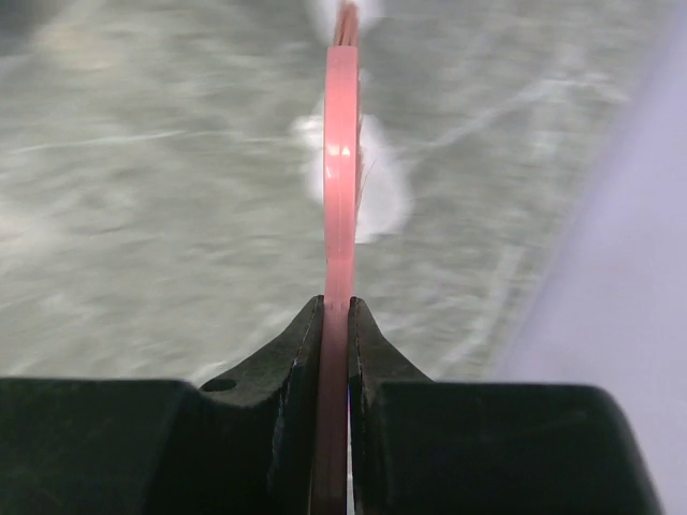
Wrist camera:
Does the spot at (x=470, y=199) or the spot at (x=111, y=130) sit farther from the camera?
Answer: the spot at (x=470, y=199)
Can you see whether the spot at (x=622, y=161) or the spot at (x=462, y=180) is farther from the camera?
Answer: the spot at (x=622, y=161)
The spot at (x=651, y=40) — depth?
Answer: 407 millimetres
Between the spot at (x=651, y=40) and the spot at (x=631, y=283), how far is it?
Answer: 242 millimetres
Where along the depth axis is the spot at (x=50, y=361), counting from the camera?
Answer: 279 millimetres
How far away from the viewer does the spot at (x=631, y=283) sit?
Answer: 372 millimetres
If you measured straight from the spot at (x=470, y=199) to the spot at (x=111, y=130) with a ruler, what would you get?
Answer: 279 millimetres
